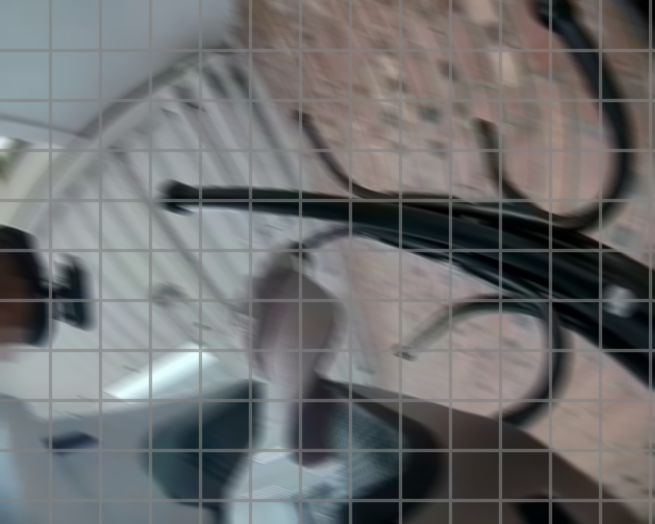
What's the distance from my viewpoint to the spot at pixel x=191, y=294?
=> 1.417 m
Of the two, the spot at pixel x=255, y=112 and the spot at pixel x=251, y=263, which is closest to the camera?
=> The spot at pixel x=255, y=112
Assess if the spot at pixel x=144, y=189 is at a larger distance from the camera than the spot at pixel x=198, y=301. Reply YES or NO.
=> NO
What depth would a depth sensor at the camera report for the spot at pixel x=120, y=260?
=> 1.064 m
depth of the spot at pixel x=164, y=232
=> 1.193 m
